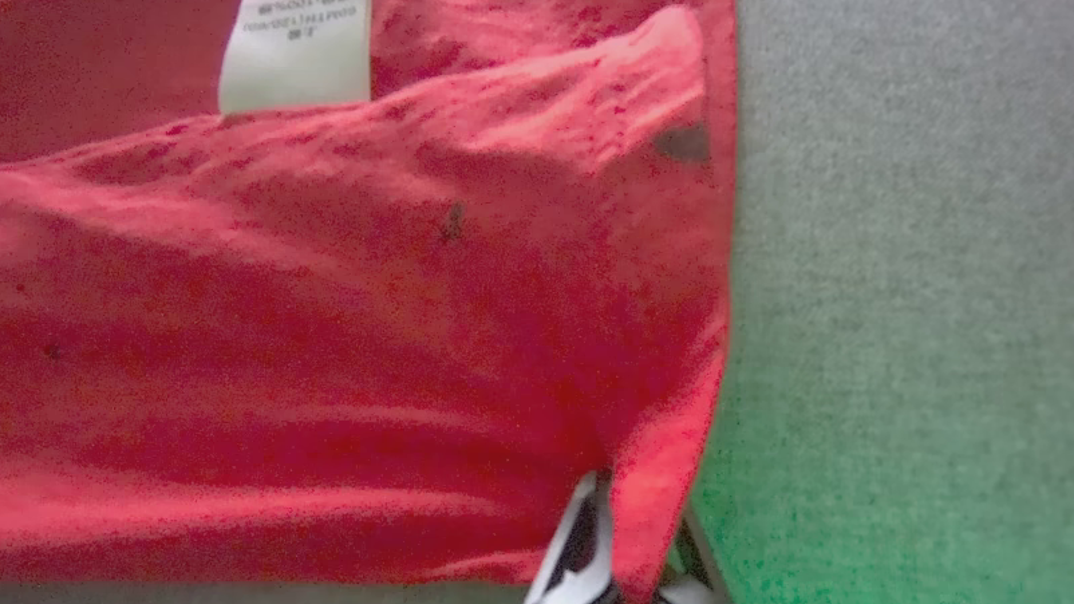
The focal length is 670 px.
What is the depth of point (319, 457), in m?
0.105
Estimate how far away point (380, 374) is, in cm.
10.6
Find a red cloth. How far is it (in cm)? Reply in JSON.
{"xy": [180, 342], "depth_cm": 11.0}
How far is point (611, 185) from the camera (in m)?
0.105
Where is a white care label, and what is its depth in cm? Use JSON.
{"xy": [304, 20], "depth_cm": 12.6}
